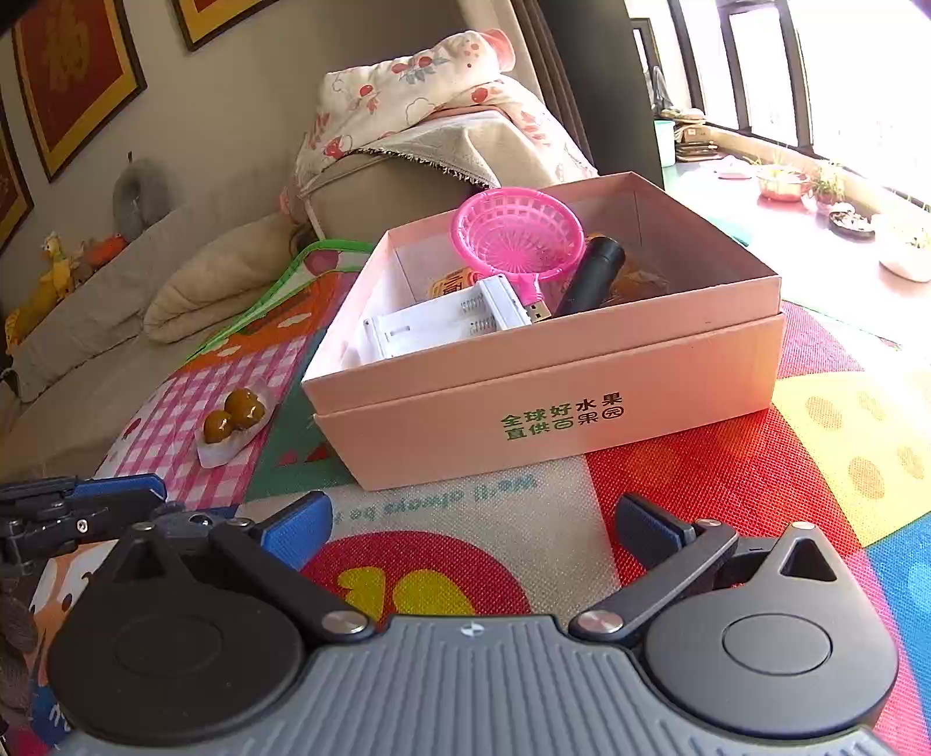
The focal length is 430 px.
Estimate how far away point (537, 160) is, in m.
0.403
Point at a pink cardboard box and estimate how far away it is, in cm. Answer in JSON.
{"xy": [547, 396], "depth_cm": 16.3}
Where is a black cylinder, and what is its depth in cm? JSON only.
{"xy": [594, 274], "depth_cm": 21.2}
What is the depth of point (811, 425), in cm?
15.3
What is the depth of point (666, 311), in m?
0.141
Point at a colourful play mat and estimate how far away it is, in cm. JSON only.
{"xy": [728, 477], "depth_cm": 15.0}
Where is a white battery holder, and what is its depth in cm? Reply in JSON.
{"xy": [443, 326], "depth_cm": 21.6}
